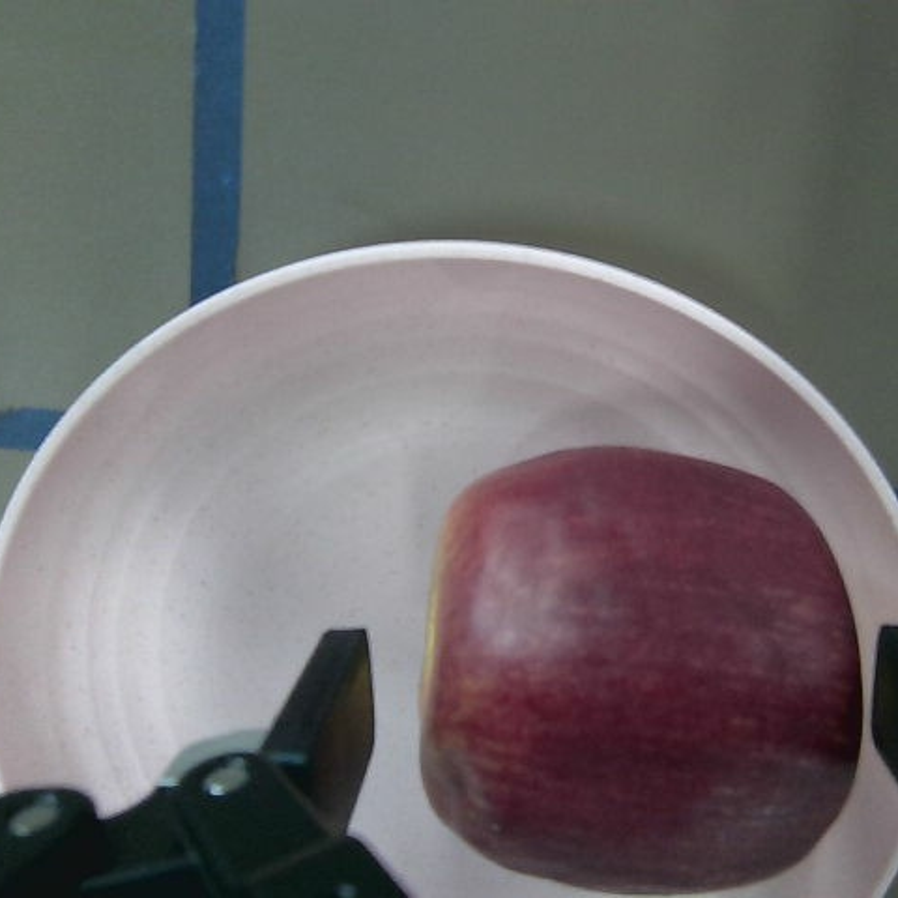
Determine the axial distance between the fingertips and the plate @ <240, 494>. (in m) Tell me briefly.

Looking down the gripper's axis, the fingertips are behind the plate @ <240, 494> by 0.030 metres.

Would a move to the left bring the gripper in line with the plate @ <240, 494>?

yep

